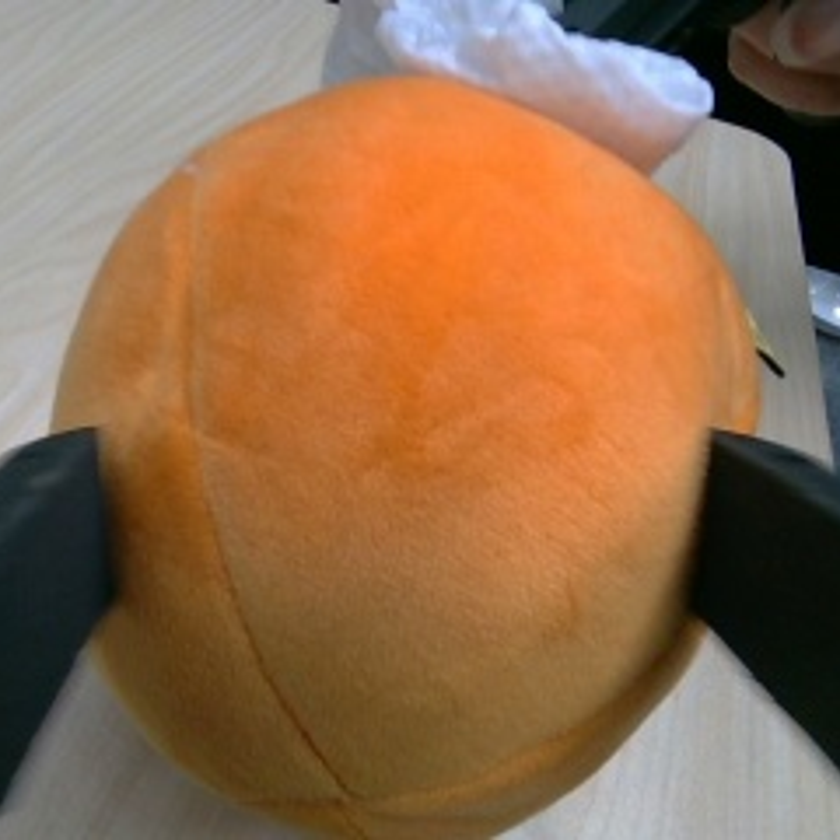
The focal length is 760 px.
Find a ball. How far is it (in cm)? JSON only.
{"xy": [393, 435], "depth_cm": 8.0}
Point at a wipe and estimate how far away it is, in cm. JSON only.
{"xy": [533, 57], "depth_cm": 12.0}
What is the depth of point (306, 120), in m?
0.093
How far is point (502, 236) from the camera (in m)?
0.085
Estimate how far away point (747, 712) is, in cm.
17.2
